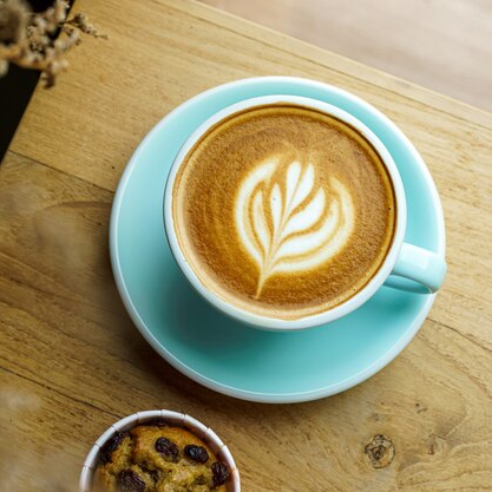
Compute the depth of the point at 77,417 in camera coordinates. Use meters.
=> 0.571 m
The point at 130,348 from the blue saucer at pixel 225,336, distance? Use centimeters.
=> 5.0 cm
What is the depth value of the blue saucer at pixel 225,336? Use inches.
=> 21.8 in
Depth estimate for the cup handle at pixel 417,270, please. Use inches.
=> 20.5 in
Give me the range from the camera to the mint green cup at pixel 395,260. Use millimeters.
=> 519 mm
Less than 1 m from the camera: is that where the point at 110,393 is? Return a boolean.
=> true
